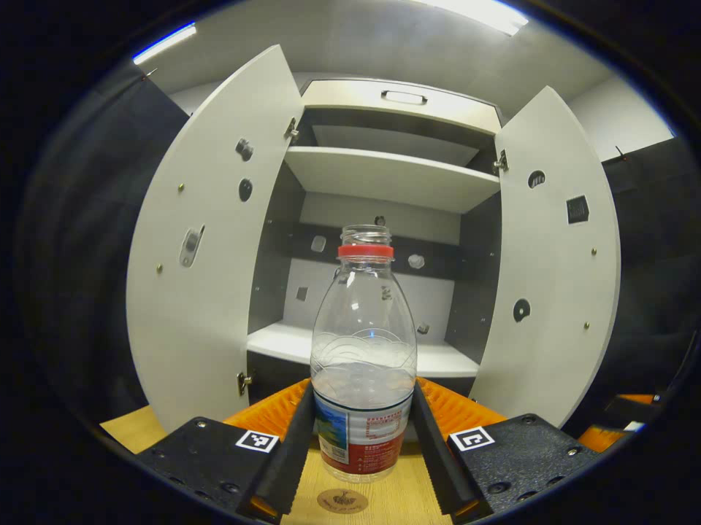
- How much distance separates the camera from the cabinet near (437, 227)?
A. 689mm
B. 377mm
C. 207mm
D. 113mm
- A
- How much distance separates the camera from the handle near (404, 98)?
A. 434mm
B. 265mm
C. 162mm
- A
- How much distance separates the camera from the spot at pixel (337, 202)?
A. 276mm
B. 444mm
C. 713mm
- C
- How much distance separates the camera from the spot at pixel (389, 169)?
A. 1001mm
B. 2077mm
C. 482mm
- C
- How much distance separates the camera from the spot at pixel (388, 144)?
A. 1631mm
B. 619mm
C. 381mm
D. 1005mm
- B
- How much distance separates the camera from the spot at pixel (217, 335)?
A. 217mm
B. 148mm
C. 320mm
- C
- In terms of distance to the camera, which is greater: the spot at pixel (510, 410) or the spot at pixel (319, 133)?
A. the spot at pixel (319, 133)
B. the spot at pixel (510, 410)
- A
